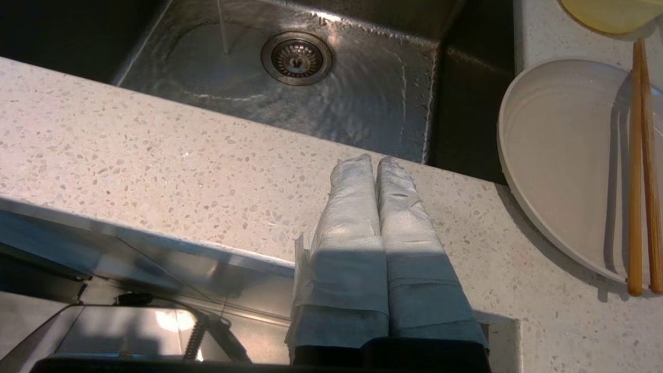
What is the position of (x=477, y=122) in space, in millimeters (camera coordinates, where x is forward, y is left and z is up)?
(397, -166, 73)

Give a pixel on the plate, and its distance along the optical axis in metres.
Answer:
(566, 156), 0.281 metres

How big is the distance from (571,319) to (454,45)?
47.2 cm

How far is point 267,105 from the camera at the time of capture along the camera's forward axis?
1.793 ft

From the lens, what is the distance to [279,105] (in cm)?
54.9

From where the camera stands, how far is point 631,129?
0.278m

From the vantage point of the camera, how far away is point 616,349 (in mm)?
222

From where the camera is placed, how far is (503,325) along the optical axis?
23.5 cm

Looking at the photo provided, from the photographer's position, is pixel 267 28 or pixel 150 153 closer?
pixel 150 153

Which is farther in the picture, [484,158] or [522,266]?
[484,158]

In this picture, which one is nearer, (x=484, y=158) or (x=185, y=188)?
(x=185, y=188)

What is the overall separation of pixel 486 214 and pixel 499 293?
0.185 feet

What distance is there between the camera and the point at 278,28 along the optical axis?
611 mm

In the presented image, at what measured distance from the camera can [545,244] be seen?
248 millimetres

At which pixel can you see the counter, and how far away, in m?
[151,156], 0.239 m

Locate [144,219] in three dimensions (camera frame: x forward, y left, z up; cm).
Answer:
(22.0, 11.7, -2.1)

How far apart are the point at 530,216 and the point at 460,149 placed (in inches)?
7.96

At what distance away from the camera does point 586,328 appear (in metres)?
0.226

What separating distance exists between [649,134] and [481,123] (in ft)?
0.482
